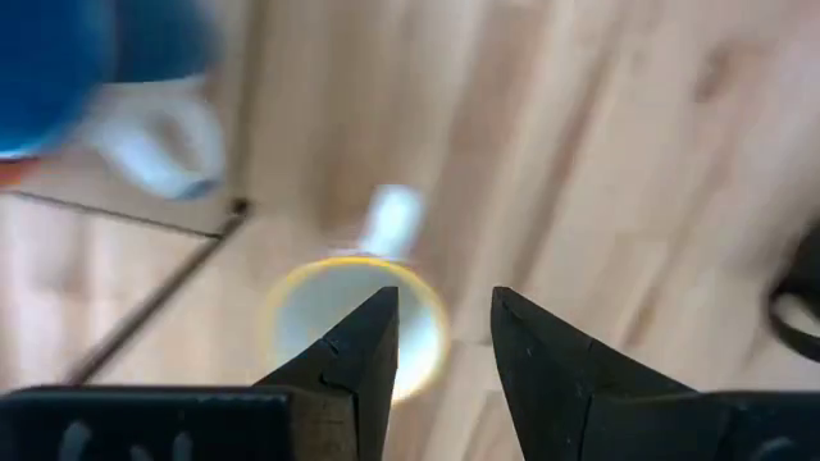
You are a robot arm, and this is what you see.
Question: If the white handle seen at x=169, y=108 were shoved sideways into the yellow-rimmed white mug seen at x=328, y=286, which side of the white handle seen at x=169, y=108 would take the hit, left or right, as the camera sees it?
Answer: right

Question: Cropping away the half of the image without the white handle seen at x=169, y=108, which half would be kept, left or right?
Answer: left

